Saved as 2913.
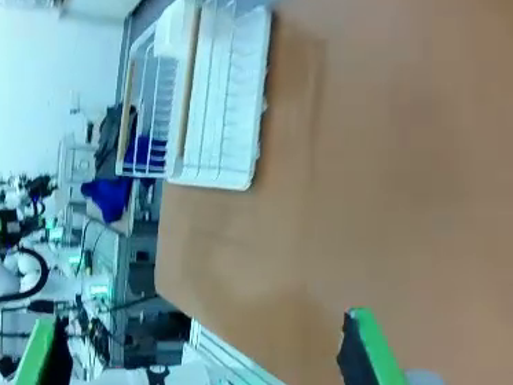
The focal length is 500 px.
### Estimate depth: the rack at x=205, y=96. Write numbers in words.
Ninety-one centimetres.

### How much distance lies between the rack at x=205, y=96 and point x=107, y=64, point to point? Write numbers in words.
Five hundred thirteen centimetres.

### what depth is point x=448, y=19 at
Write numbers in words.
Forty-nine centimetres.

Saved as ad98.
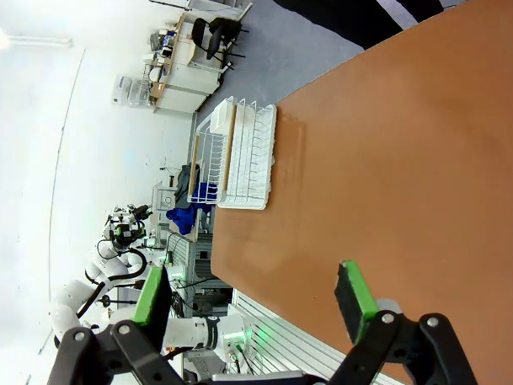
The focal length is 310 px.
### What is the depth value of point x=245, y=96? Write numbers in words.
Three hundred seventy-two centimetres.

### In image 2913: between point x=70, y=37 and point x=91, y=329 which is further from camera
Point x=70, y=37.

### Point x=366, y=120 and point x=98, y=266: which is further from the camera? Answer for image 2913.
Point x=98, y=266.

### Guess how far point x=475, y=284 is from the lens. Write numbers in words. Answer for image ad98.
Thirty-two centimetres.

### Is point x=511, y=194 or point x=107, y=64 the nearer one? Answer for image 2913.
Point x=511, y=194.

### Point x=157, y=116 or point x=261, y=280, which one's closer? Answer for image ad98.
Point x=261, y=280.

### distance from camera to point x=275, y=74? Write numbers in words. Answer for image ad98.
Three hundred two centimetres.

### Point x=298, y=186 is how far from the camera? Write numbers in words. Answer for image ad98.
Seventy-four centimetres.

